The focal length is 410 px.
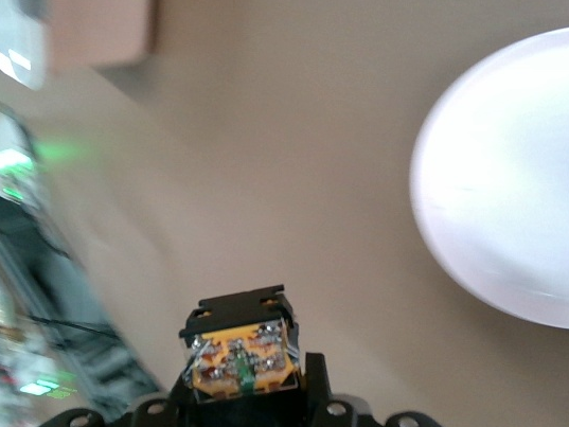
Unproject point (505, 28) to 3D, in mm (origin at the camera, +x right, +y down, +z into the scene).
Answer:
(141, -118, 262)

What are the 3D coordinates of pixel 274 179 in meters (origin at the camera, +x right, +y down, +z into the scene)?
(-0.010, -0.036, 0.438)

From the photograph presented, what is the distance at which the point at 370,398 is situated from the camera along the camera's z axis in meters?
0.424

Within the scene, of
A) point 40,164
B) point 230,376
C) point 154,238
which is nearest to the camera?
point 230,376

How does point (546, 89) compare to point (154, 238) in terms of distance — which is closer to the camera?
point (546, 89)

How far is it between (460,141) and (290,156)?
170mm

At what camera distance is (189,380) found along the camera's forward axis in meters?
0.131

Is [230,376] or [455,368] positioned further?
[455,368]

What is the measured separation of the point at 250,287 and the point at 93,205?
1.441ft

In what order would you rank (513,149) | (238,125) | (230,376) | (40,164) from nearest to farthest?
(230,376), (513,149), (238,125), (40,164)

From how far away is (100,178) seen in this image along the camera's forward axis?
0.741 metres

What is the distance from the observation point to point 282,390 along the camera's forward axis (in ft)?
0.429

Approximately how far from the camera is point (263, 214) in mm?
464

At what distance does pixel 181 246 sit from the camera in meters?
0.607

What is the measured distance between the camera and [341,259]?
40.3 centimetres

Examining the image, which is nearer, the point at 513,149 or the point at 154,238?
the point at 513,149

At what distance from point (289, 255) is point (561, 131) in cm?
27.8

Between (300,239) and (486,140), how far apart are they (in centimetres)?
21.1

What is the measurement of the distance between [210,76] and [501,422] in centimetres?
44.0

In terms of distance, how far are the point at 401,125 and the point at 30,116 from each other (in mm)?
885

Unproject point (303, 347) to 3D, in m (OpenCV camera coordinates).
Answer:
(0.022, 0.157, 0.477)

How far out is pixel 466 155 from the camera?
11.55 inches

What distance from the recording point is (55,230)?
0.998m
